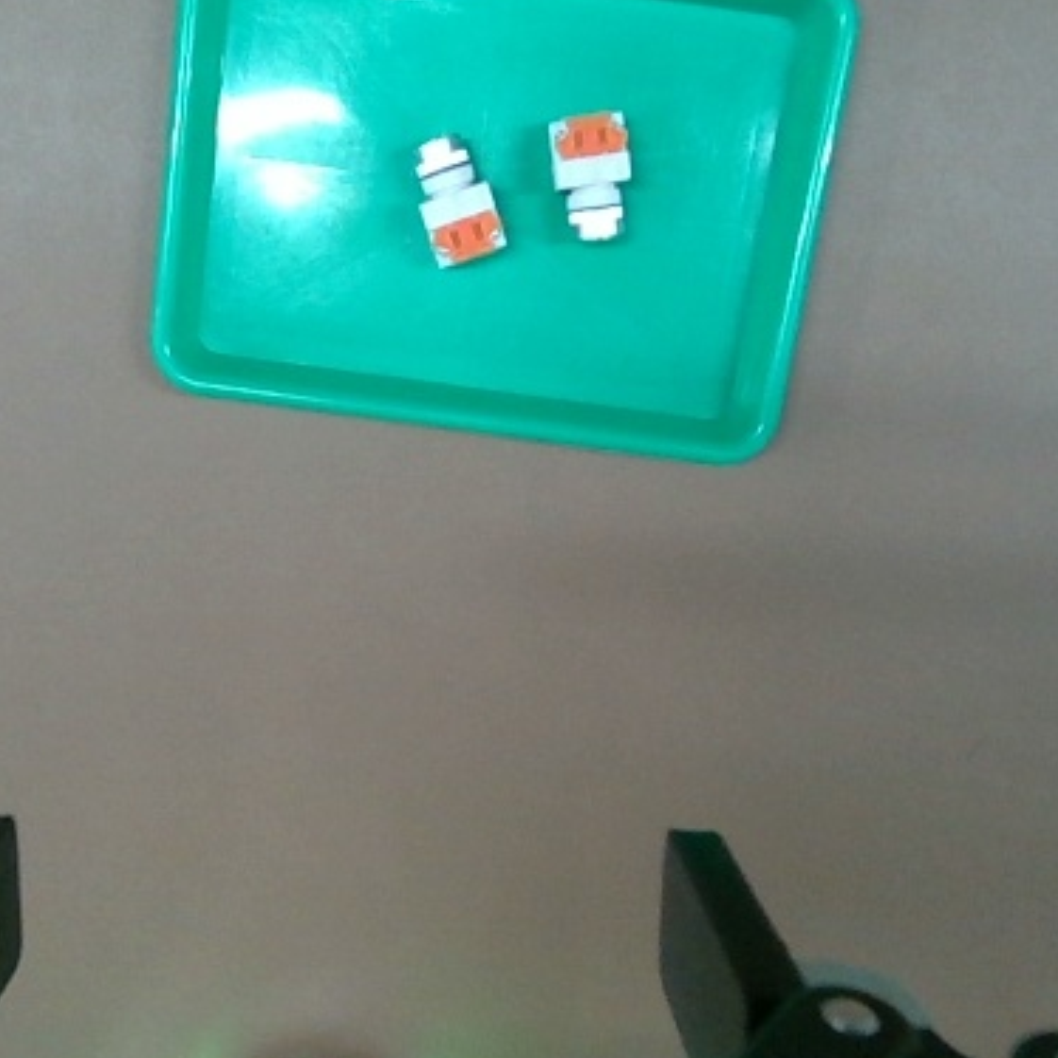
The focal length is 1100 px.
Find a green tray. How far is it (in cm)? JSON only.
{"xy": [349, 35], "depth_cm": 57.1}
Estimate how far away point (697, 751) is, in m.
0.656
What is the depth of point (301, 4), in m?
0.568
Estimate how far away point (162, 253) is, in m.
0.577
